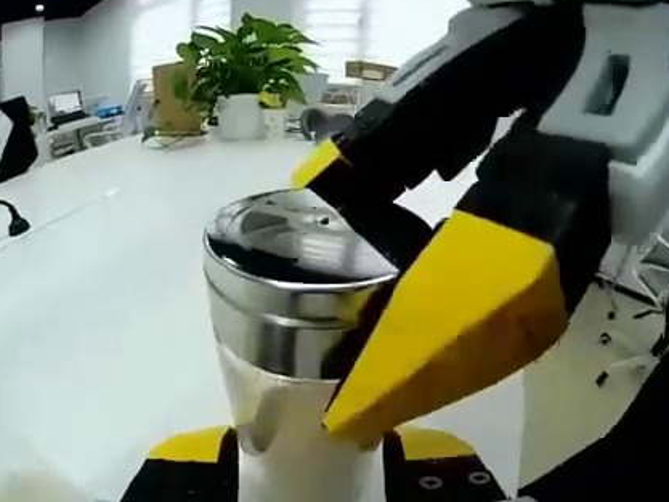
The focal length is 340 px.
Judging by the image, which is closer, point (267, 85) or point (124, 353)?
point (124, 353)

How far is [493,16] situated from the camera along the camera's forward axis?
88mm

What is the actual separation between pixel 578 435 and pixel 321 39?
282.4 centimetres

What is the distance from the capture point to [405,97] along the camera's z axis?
0.317 ft

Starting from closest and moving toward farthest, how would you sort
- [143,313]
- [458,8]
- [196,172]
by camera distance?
[143,313] < [196,172] < [458,8]

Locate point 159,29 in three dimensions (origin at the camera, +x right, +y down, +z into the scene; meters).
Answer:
(-1.826, -2.472, 2.727)

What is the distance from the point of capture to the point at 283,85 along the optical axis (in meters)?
0.84

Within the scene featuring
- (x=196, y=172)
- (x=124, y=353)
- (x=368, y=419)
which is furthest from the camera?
(x=196, y=172)

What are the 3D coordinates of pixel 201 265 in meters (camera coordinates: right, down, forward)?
(-0.118, 0.011, 0.283)

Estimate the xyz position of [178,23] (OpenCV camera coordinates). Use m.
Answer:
(-1.526, -2.390, 2.614)

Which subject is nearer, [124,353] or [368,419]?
[368,419]

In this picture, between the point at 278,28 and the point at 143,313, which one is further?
the point at 278,28

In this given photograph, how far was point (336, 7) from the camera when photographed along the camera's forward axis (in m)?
2.04

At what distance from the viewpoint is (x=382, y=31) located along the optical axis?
2.00 metres

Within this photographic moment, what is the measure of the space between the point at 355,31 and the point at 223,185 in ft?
7.22

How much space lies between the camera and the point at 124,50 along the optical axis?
300.8 centimetres

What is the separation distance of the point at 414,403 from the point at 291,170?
0.56 metres

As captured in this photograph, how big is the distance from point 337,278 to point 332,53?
261.2 cm

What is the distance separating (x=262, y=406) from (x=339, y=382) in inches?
0.86

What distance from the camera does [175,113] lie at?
858 millimetres

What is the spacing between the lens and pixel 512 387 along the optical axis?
0.598ft

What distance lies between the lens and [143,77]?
3.08 meters

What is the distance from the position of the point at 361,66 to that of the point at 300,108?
82.3 centimetres
